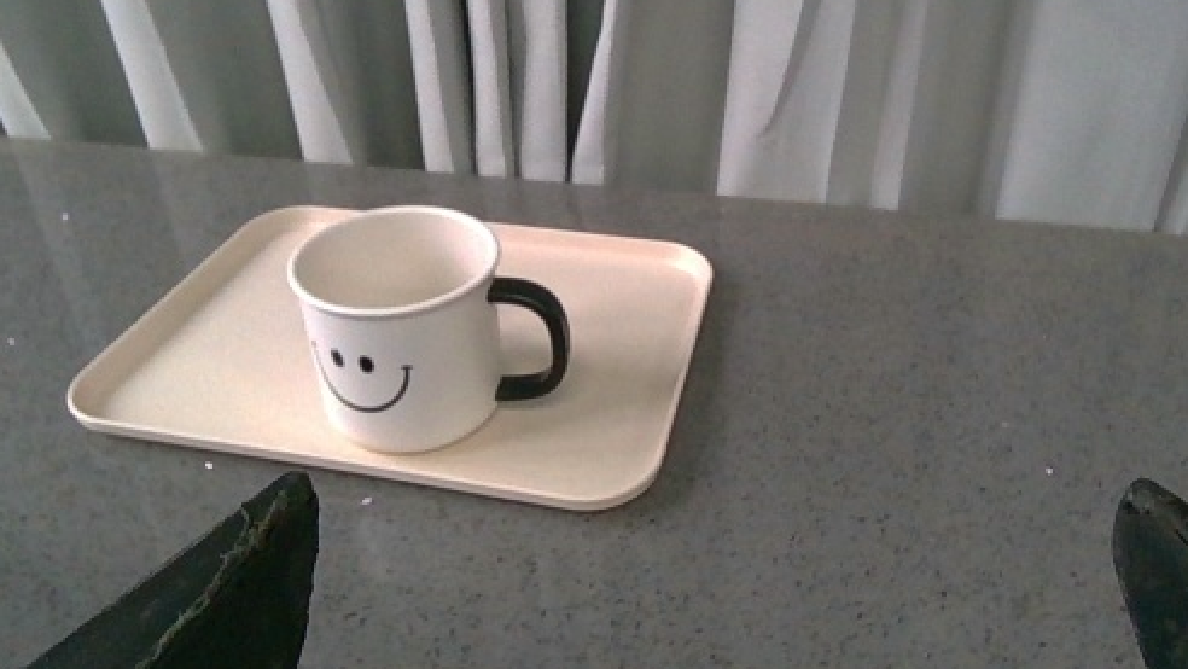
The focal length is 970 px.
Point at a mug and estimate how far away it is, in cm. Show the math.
Location: (399, 385)
Edge pixels: (312, 354), (547, 288)
Size in the image = √((547 − 312)² + (354 − 288)²) = 244 px
Real size ≈ 10.7 cm
Depth = focal length × real size / size in the image = 970 × 10.7 / 244 = 42.5 cm
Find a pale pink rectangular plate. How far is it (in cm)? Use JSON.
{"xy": [211, 373], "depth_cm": 50.9}
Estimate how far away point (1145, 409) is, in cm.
48.0
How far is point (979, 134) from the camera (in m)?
0.638
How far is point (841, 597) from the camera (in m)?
0.383
